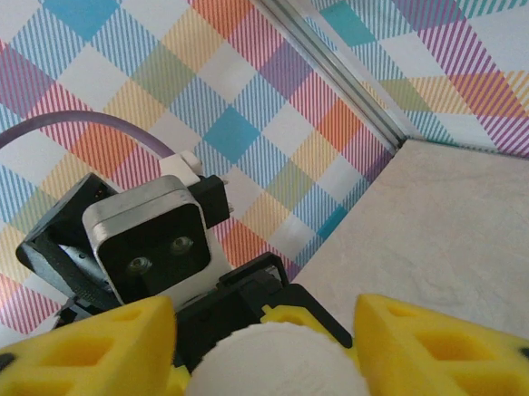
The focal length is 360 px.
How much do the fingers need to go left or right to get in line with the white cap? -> Right: 0.1 cm
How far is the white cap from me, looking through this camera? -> Roughly 7.7 cm
